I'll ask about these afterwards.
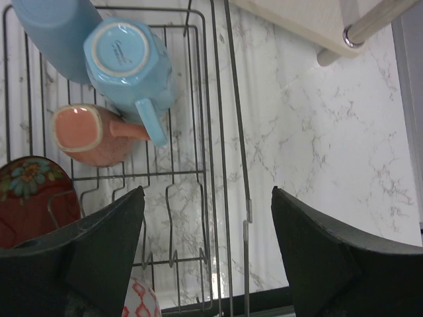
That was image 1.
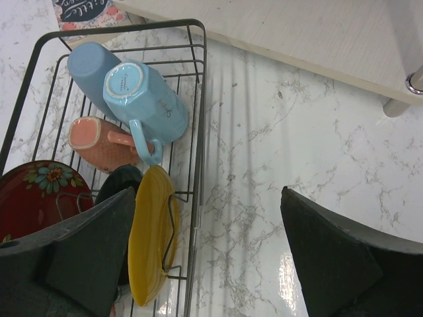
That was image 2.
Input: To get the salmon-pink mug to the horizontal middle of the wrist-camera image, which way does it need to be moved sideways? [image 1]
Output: Right
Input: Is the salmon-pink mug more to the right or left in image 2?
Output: Left
